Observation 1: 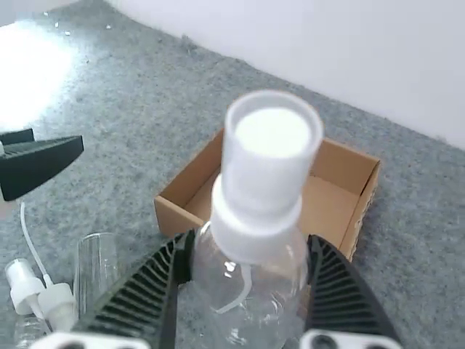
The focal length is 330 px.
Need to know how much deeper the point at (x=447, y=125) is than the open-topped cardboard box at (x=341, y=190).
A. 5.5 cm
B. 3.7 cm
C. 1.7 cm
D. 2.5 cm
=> A
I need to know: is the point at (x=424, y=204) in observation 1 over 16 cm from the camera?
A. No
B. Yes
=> B
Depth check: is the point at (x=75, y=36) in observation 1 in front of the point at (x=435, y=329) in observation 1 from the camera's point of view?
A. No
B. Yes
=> A
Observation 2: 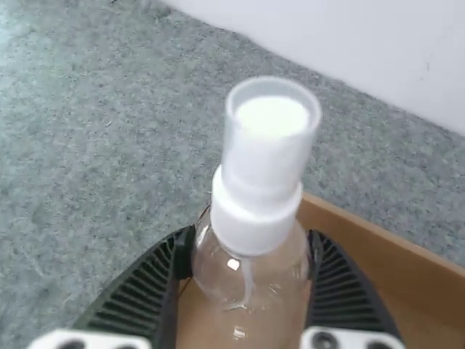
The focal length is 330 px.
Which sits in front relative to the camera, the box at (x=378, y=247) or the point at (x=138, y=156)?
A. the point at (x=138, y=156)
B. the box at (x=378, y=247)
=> B
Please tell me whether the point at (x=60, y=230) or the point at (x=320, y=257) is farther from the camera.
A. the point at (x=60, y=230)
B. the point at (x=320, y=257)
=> A
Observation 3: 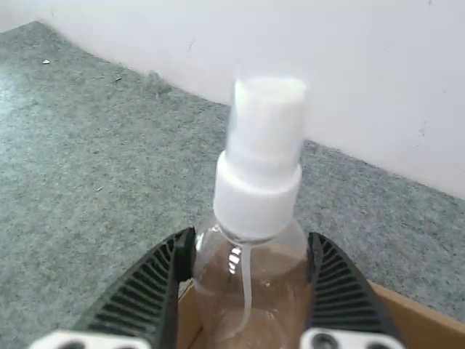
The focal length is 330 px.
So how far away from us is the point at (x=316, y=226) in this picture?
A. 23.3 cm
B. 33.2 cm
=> A
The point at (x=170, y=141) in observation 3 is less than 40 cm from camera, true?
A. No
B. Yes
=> B
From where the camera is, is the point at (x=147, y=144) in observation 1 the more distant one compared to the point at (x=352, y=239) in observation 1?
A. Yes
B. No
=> A
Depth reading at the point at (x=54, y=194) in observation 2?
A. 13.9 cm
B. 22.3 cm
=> B
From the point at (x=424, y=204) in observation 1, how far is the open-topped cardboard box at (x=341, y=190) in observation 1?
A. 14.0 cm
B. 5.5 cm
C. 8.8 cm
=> C
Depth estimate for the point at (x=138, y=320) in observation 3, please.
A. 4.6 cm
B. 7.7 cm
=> B
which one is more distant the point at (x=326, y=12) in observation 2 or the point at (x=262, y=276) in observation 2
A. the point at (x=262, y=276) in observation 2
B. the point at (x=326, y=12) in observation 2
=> B
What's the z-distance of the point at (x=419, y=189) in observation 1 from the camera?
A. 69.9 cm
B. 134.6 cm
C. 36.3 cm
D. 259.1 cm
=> C
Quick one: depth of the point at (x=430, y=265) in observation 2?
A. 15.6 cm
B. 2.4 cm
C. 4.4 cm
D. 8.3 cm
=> A
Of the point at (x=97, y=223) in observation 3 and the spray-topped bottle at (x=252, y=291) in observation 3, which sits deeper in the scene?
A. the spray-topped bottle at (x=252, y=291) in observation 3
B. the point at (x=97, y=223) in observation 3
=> B
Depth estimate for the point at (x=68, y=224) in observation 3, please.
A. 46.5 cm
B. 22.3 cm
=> B
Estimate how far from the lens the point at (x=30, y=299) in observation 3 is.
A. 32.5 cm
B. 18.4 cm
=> B
